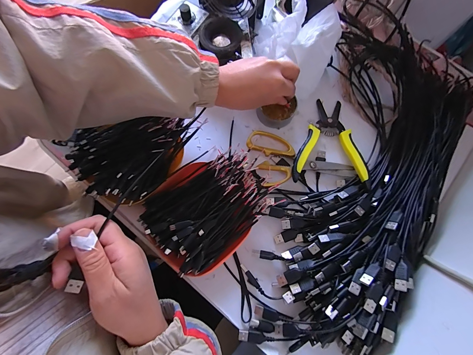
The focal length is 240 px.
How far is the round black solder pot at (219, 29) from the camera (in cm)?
38.7
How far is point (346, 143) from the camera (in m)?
0.37
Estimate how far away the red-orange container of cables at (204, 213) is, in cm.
34.3
